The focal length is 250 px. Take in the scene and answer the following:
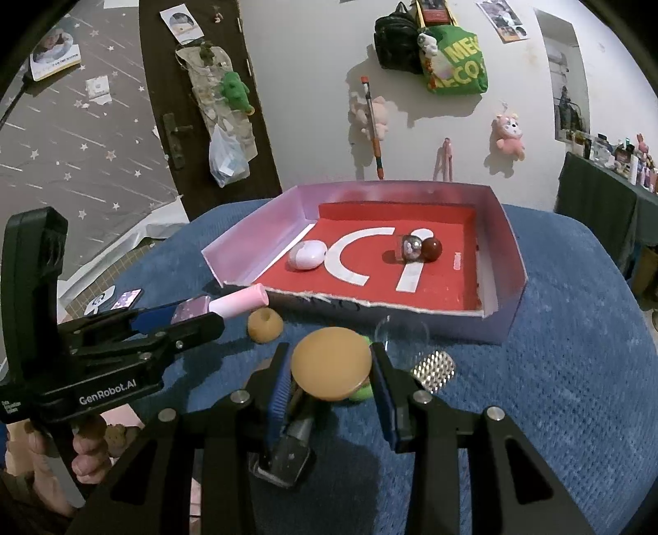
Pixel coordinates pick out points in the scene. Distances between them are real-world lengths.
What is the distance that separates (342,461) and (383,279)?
177 mm

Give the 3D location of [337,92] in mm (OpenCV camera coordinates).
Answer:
(38, -989, 1016)

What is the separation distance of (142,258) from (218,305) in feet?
1.736

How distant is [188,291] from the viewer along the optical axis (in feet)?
1.021

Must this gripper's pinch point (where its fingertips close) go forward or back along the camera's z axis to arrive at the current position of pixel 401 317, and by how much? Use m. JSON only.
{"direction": "forward", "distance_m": 0.045}

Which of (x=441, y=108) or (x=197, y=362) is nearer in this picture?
(x=197, y=362)

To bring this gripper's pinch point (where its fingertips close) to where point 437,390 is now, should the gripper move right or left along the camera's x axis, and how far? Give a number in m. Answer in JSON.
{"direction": "right", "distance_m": 0.066}

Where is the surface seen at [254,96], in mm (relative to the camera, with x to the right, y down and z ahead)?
(-429, -1074, 1097)

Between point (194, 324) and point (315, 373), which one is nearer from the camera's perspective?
point (315, 373)

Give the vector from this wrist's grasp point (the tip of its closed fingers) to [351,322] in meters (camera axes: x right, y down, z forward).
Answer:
(0.016, -0.006, 0.079)

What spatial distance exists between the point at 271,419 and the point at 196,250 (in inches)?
17.12

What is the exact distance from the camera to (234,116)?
3.124ft

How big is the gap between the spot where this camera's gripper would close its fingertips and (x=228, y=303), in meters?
0.066

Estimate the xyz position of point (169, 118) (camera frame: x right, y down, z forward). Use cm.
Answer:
(-61.1, -63.3, 65.5)

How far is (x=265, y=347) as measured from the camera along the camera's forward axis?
0.683 ft

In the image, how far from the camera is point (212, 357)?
203 millimetres

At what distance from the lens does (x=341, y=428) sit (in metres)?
0.142

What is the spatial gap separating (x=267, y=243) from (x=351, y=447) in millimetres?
278

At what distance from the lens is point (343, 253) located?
1.006 ft

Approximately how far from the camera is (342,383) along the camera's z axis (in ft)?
0.311

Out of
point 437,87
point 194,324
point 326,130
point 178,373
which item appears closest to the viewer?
point 194,324

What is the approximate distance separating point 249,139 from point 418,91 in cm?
88.5

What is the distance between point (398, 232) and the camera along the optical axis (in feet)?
1.055

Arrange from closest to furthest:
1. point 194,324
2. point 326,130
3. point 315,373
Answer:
point 315,373
point 194,324
point 326,130

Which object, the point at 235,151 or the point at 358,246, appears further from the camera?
the point at 235,151

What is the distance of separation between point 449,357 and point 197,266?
1.226ft

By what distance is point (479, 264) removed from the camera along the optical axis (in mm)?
236
